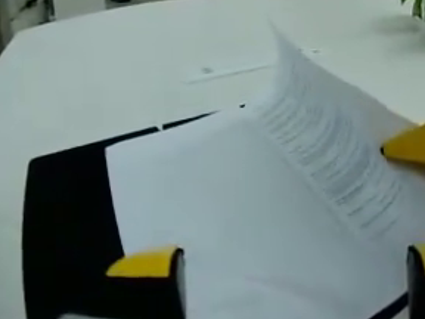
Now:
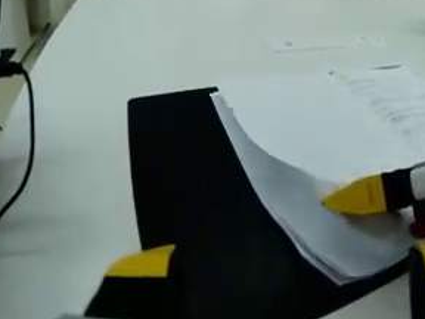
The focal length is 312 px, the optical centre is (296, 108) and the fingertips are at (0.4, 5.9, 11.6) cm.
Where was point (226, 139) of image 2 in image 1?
[110, 204]
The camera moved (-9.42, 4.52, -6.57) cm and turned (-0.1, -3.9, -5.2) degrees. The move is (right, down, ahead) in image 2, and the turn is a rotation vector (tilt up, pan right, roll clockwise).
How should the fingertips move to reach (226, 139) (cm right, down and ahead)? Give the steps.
In image 1: (110, 204)
Lens distortion: too large to triangulate
Depth ≈ 33.2 cm
Right of the camera ≈ -7.6 cm
Down from the camera ≈ 3.4 cm
Offset = (right, down, depth) - fingertips = (-7.6, 3.4, 33.2) - (0.4, 5.9, 11.6) = (-8.0, -2.5, 21.6) cm
Between the fingers? no
